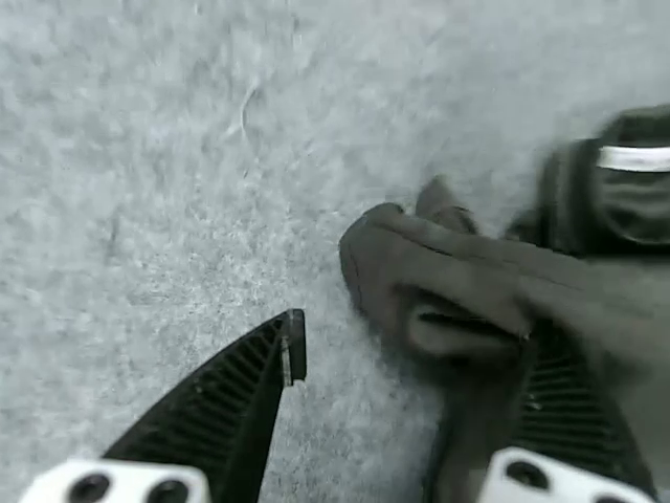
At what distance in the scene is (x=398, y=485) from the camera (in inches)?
8.26

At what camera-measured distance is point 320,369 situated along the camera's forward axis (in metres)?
0.20

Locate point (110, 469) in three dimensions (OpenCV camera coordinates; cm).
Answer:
(-3.2, 3.4, 7.3)

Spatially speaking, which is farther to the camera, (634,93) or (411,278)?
(634,93)

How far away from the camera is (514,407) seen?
0.292 feet

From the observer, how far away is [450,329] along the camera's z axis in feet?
0.48

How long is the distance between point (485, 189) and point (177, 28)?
0.487 ft

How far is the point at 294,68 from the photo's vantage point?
200mm

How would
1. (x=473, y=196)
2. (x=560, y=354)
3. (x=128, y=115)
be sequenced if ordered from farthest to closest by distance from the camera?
1. (x=473, y=196)
2. (x=128, y=115)
3. (x=560, y=354)

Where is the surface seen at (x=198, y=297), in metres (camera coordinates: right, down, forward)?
(-0.050, 0.020, 0.190)

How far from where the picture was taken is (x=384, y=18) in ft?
0.69

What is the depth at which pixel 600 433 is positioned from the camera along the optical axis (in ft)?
0.27

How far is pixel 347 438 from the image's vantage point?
20.4cm

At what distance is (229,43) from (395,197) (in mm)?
94

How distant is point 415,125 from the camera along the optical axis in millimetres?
212

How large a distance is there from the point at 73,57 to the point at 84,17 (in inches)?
0.63

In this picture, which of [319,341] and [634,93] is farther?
[634,93]

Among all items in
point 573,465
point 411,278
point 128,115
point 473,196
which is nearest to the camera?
point 573,465

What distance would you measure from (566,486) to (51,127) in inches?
7.50

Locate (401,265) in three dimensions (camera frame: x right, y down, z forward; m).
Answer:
(0.026, 0.006, 0.157)

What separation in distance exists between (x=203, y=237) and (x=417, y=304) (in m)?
0.09

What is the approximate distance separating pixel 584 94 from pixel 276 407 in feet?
0.71

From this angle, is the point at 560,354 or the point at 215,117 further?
the point at 215,117
